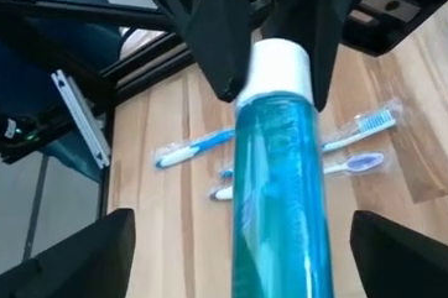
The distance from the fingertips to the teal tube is 2.4 cm.
